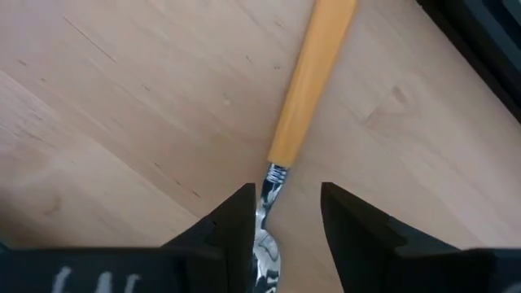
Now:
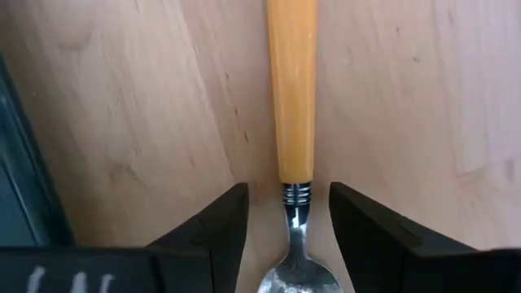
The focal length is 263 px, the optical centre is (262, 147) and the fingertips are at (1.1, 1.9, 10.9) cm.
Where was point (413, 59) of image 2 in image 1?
[274, 68]
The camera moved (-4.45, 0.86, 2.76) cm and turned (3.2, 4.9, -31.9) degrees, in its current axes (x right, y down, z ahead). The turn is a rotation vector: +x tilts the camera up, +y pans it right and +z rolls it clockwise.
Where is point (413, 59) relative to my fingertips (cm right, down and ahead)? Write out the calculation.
In image 1: (274, 68)
Lens distortion: small
With the camera's turn undone = (274, 68) rotated by (-3.2, -4.9, 31.9) degrees = (288, 95)
Parallax in x = 288 - 413 = -125 px
Pixels from centre = 288 - 262 = 26 px
Depth = (focal length × move right - pixels from centre × move ahead) / parallax = (263 × (-4.45) - 26 × 2.76) / (-125) = (-1170.35 - 71.76) / (-125) = -1242.11 / (-125) = 9.9 cm
Right of the camera = (x - centre x) × depth / focal length = (413 - 262) × 9.9 / 263 = 5.7 cm
Down from the camera = (y - centre y) × depth / focal length = (59 - 147) × 9.9 / 263 = -3.3 cm
Offset = (right, down, depth) - fingertips = (5.7, -3.3, 9.9) - (1.1, 1.9, 10.9) = (4.6, -5.2, -1.0) cm
Between the fingers? no
